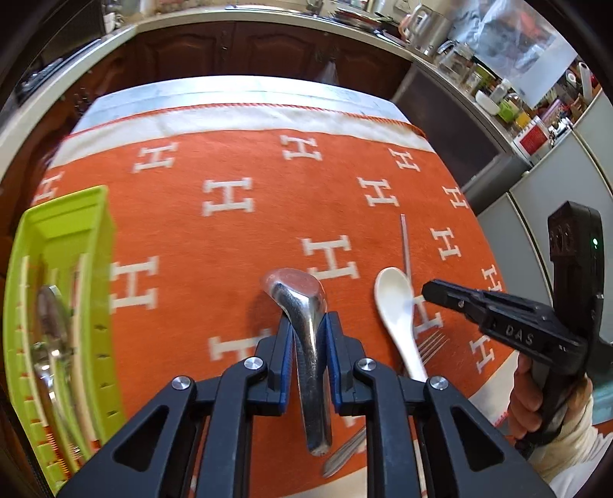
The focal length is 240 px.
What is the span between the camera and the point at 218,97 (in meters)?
0.29

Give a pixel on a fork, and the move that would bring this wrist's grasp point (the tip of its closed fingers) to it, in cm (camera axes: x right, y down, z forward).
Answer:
[435,345], offset (13.3, 5.2, 7.3)

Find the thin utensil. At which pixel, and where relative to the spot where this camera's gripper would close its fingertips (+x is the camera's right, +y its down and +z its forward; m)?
[405,245], offset (0.111, -0.051, 0.115)

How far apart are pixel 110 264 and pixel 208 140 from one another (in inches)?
6.93

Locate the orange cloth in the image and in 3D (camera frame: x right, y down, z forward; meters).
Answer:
(230, 238), at (-0.064, -0.019, 0.195)

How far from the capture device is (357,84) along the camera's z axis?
0.80 m

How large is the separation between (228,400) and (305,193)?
0.694 feet

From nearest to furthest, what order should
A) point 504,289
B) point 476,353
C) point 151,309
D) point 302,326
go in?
1. point 302,326
2. point 151,309
3. point 476,353
4. point 504,289

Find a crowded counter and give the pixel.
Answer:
[498, 96]

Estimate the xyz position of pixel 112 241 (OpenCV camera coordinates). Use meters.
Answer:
(-0.171, -0.017, 0.157)

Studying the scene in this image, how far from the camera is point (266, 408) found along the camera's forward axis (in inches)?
2.58

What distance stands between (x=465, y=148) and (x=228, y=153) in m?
0.77

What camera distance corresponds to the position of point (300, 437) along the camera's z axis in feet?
0.46

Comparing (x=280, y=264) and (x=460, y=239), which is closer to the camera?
(x=280, y=264)

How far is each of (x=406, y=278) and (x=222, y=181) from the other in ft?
0.68

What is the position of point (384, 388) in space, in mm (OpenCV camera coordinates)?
(25, 41, 65)

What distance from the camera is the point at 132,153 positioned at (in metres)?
0.20

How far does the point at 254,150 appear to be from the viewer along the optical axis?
24.7 cm

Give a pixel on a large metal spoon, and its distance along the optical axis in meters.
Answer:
(307, 345), 0.104 meters

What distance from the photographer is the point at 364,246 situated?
0.23 m

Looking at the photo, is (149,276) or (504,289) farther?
(504,289)

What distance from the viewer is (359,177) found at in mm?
272

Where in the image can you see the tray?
(96, 215)
